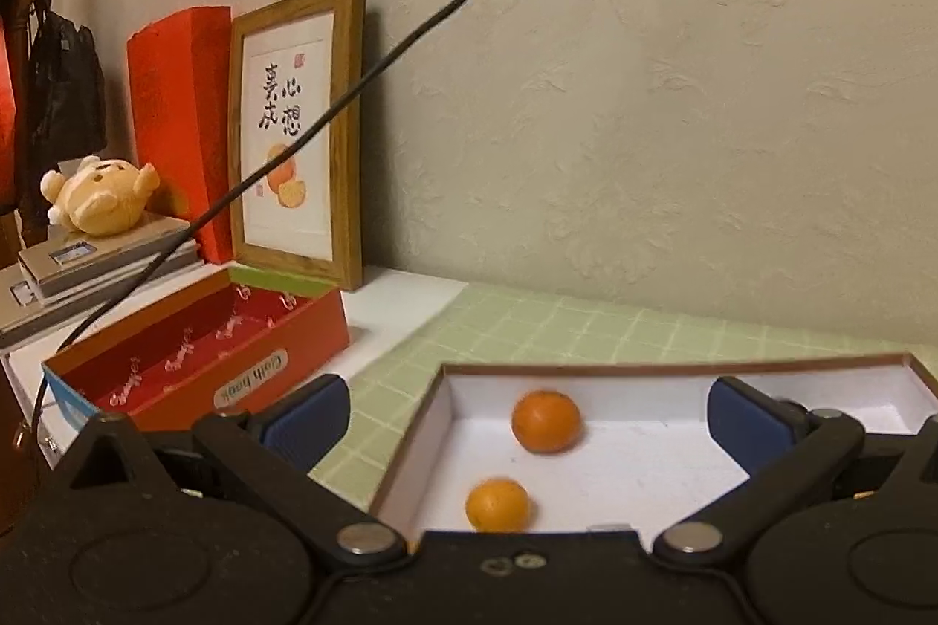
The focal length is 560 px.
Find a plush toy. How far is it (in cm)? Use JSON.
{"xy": [105, 198], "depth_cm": 61.0}
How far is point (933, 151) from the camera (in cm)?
37.7
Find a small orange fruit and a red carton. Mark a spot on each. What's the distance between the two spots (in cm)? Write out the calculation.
Small orange fruit: pixel (546, 420), depth ≈ 32.4 cm
Red carton: pixel (262, 342), depth ≈ 37.8 cm
Offset across the image ≈ 21.5 cm
Depth offset = 37.8 - 32.4 = 5.4 cm
Total distance = sqrt(offset across the image^2 + depth offset^2) = sqrt(21.5^2 + 5.4^2) = 22.2 cm
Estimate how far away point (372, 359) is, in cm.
45.9
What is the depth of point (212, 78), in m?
0.647
